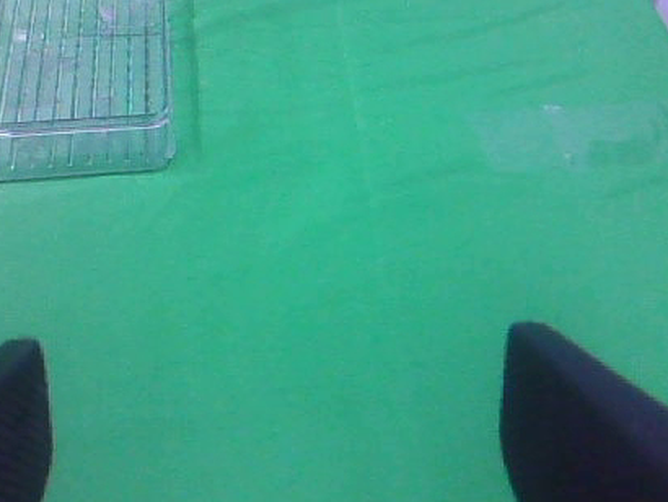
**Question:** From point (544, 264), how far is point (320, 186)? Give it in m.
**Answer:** Roughly 0.125 metres.

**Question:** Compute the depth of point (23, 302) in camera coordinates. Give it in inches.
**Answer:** Roughly 15.8 inches.

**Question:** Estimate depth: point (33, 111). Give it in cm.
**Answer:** Roughly 47.3 centimetres.

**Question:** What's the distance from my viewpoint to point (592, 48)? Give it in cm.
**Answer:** Roughly 53.8 centimetres.

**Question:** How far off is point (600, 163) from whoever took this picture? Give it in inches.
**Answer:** Roughly 18.9 inches.

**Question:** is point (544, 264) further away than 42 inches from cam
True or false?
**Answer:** False.

